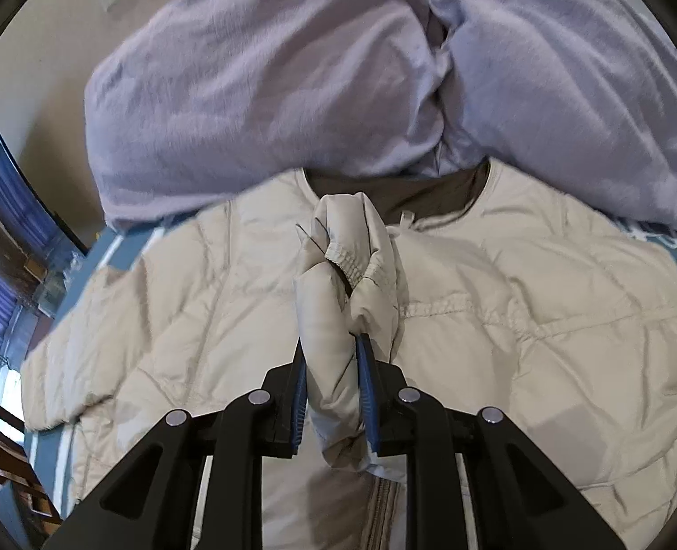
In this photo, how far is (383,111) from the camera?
25.1 cm

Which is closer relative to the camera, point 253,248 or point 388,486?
point 388,486

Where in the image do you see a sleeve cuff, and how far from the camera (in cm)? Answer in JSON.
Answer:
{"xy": [352, 262], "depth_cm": 13.4}

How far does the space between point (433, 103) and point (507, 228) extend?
0.515 feet

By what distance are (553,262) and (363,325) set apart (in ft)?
0.577

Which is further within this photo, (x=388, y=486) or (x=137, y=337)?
(x=137, y=337)

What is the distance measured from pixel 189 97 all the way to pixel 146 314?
25.2 cm

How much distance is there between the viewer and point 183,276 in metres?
0.249

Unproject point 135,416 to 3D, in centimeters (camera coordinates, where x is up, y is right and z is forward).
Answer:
(-12.2, -17.2, 16.3)

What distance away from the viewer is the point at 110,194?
37.2cm

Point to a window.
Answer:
(8,395)

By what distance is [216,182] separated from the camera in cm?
32.4

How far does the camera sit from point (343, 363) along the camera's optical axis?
10.7 centimetres

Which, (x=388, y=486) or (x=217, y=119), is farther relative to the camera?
(x=217, y=119)

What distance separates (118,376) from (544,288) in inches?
14.69

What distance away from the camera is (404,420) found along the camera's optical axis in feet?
0.232

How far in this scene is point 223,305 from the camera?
8.81 inches

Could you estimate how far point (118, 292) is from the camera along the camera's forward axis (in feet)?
0.762

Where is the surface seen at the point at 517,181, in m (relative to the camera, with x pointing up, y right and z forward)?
(0.093, 0.178, 0.219)
